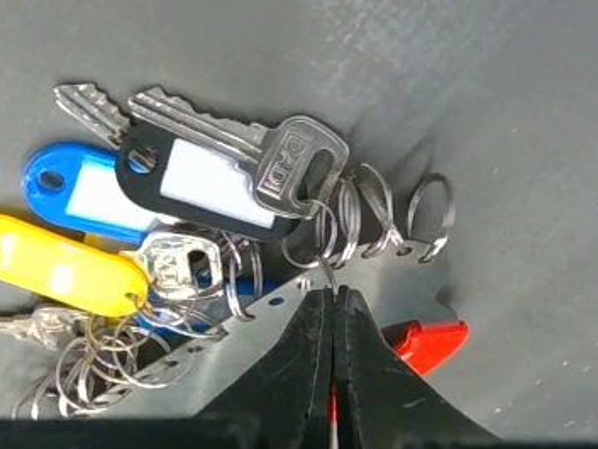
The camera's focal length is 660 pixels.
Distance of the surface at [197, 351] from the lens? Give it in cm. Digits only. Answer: 19.4
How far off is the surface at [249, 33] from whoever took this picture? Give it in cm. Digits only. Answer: 14.4
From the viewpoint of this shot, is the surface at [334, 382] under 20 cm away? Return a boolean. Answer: true
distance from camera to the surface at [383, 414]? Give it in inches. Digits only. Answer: 3.1
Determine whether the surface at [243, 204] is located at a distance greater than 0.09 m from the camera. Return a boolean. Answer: true
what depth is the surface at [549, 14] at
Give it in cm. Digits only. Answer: 15.0
